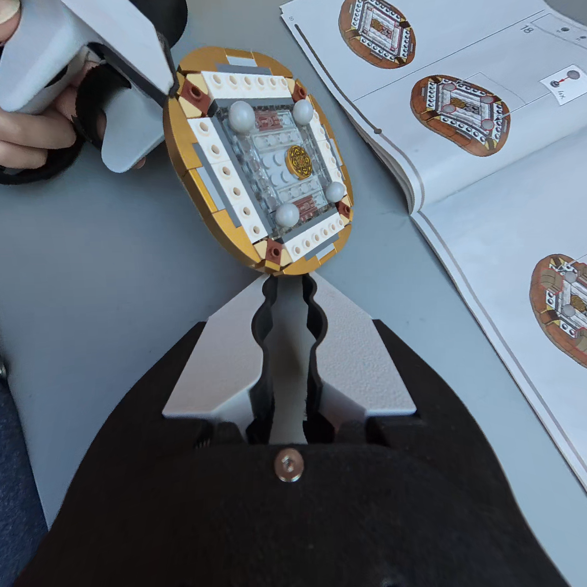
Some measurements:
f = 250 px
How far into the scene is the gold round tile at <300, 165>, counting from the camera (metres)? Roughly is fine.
The distance between the lens and the gold round tile at <300, 165> is 0.12 m.
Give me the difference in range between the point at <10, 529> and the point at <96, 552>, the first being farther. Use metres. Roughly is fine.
Measured from the camera, the point at <10, 529> sits behind the point at <96, 552> by 0.09 m.
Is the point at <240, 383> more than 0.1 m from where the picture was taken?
nope
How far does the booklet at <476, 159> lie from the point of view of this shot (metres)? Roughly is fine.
The z-distance from the camera to the booklet at <476, 159> is 0.15 m.
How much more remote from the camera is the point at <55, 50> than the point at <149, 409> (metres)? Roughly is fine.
Along the depth axis, the point at <55, 50> lies beyond the point at <149, 409> by 0.02 m.
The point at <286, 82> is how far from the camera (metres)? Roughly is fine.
The point at <286, 82> appears at a camera distance of 0.12 m.
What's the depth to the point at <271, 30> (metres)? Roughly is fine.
From the look of it, the point at <271, 30> is 0.19 m from the camera.
